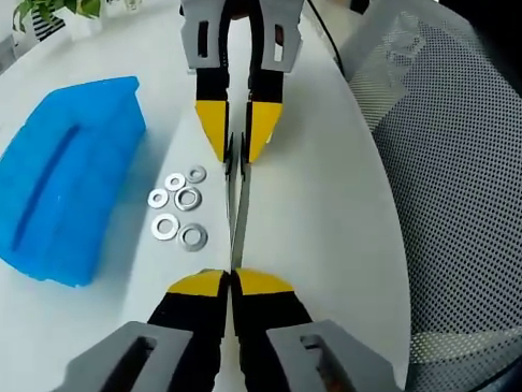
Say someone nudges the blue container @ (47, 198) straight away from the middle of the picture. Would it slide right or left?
Left

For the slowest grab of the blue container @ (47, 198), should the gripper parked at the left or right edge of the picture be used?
Right

